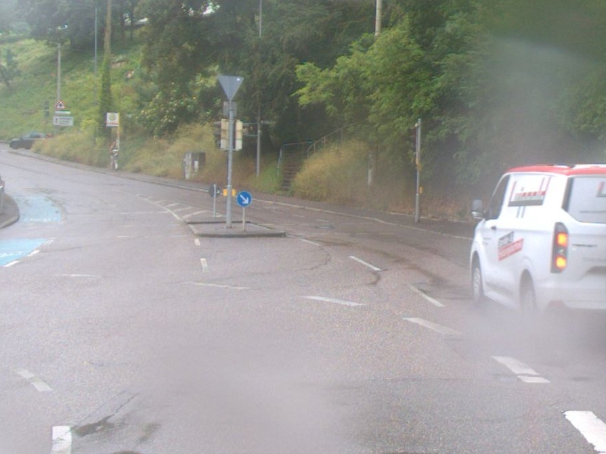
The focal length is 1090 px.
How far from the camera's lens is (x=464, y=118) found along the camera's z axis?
34.0 meters

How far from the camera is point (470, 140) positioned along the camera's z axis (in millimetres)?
35032

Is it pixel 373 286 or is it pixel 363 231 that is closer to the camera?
pixel 373 286

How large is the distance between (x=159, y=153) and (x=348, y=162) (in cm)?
2509

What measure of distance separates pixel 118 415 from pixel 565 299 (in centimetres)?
473

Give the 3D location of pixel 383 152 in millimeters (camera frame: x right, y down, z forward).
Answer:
(3479, -3089, 47495)

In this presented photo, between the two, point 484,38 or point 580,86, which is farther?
point 484,38

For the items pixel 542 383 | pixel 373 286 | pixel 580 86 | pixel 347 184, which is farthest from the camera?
pixel 347 184

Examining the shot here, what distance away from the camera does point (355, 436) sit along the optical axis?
24.2 feet

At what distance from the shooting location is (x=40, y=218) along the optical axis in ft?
127

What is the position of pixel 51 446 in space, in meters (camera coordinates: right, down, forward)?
(-1.59, 1.34, 7.30)

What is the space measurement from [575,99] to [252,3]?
3414 cm

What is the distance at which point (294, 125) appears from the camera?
188 ft

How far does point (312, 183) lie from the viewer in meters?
48.2

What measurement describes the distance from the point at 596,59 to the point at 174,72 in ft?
124

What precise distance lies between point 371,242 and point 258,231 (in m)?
3.92

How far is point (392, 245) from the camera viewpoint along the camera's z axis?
2783 centimetres

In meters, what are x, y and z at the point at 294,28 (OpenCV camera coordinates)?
(-0.40, -9.38, 54.35)

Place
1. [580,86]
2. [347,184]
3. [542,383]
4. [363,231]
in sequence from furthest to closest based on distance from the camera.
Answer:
1. [347,184]
2. [363,231]
3. [580,86]
4. [542,383]

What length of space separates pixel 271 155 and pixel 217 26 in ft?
22.5

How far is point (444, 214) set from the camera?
126ft

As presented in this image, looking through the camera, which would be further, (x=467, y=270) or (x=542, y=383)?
(x=467, y=270)

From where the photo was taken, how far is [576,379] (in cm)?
982
